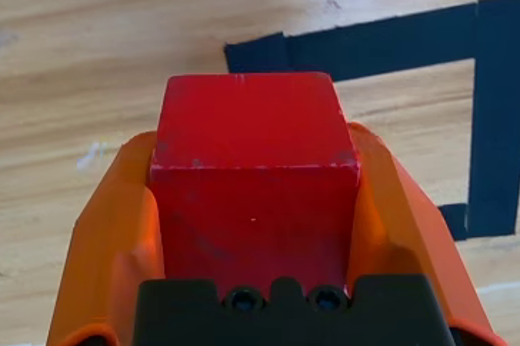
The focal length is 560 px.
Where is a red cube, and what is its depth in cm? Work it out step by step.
Position in the image: (253, 169)
Edge pixels: (150, 186), (359, 180)
Size in pixels = √((359 - 150)² + (186 - 180)²) = 209 px
Physical size ≈ 4.0 cm
Depth = focal length · physical size / size in pixels = 560 · 4.0 / 209 = 10.7 cm
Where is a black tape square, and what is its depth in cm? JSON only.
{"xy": [499, 115], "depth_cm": 20.1}
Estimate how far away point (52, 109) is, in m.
0.201
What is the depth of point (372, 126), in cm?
20.3
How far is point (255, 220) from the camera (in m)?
0.113
